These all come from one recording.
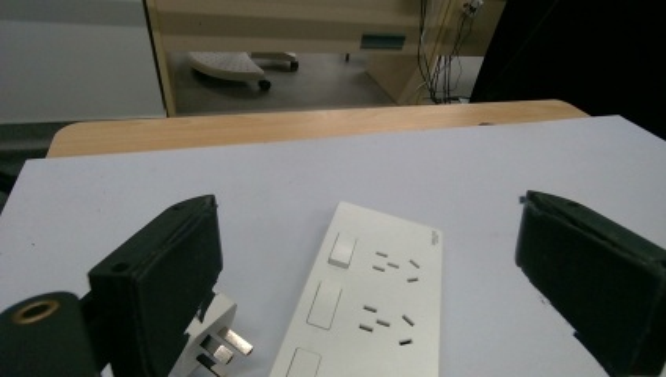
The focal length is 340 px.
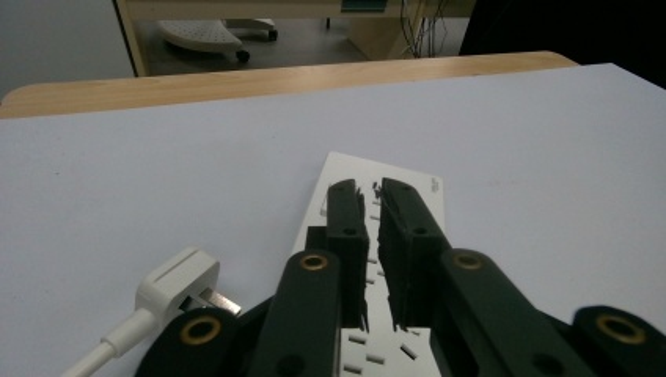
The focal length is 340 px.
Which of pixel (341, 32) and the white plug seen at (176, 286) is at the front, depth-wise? The white plug seen at (176, 286) is in front.
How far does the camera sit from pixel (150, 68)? Around 1.525 m.
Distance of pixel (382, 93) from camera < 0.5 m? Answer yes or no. Yes
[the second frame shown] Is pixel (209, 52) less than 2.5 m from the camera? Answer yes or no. Yes
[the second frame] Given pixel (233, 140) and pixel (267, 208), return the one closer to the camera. pixel (267, 208)
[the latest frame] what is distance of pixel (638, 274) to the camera Its depth is about 0.237 m.
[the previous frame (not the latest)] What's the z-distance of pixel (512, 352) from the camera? Close to 0.222 m.
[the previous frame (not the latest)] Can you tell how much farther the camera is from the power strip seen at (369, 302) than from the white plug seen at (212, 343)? It's 0.035 m deeper.
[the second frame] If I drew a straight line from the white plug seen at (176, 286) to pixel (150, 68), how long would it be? ~1.680 m
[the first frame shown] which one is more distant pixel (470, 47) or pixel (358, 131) It's pixel (470, 47).
